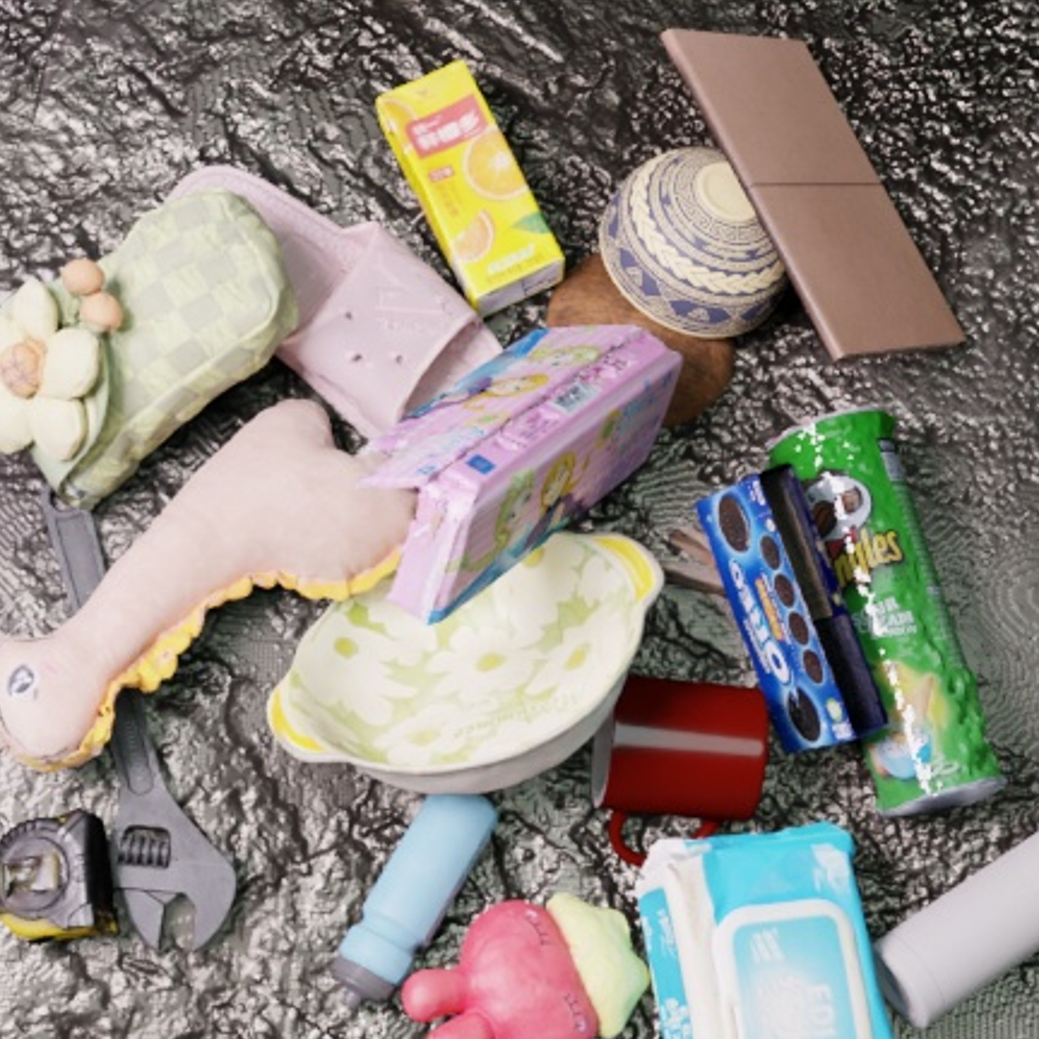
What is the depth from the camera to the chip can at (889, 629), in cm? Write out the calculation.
Opposite edges: (822, 416), (944, 809)
Physical span across the line of sight ~ 22.6 cm
Apparent span = sqrt((944 - 822)**2 + (809 - 416)**2) = 412 px
Focal length ~ 2210 px
Distance = focal length * physical span / apparent span = 2210 * 22.6 / 412 = 121.2 cm
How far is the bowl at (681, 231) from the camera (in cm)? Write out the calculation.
Opposite edges: (640, 164), (734, 337)
Physical span across the line of sight ~ 11.1 cm
Apparent span = sqrt((734 - 640)**2 + (337 - 164)**2) = 197 px
Distance = focal length * physical span / apparent span = 2210 * 11.1 / 197 = 124.5 cm
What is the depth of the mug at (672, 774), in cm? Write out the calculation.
Opposite edges: (636, 675), (636, 864)
Physical span across the line of sight ~ 10.2 cm
Apparent span = 864 - 675 = 189 px
Distance = focal length * physical span / apparent span = 2210 * 10.2 / 189 = 119.3 cm
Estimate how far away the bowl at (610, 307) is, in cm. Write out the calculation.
Opposite edges: (569, 273), (717, 399)
Physical span across the line of sight ~ 11.1 cm
Apparent span = sqrt((717 - 569)**2 + (399 - 273)**2) = 194 px
Distance = focal length * physical span / apparent span = 2210 * 11.1 / 194 = 126.4 cm
